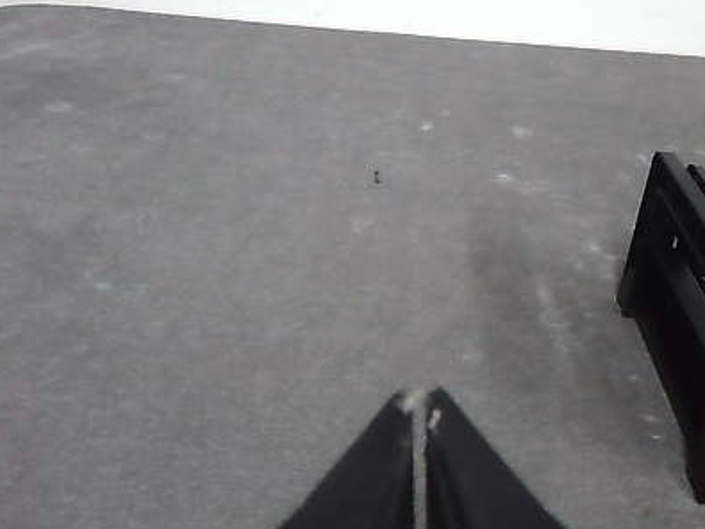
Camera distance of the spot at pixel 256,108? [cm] 54.8 cm.
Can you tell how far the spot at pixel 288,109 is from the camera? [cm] 54.8 cm.
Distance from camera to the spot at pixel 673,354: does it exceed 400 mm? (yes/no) No.
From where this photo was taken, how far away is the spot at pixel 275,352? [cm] 33.6 cm.
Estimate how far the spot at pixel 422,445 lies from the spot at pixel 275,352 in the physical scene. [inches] 3.0 in.
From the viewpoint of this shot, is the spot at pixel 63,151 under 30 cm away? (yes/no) No.
